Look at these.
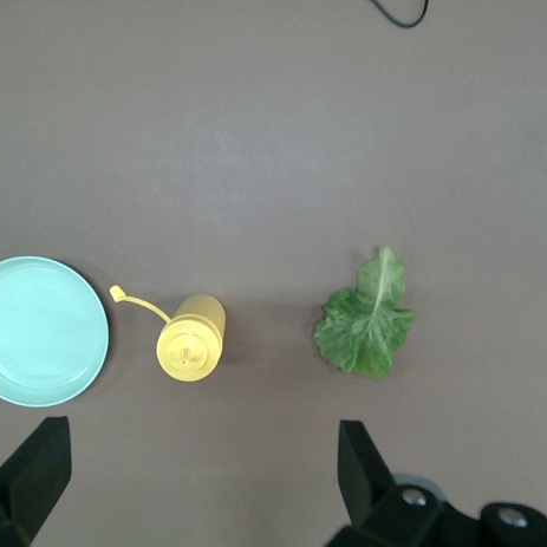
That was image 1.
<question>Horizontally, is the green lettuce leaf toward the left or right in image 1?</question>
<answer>right</answer>
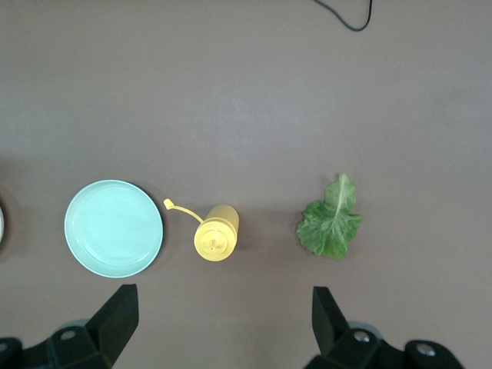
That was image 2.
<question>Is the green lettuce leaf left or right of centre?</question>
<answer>right</answer>
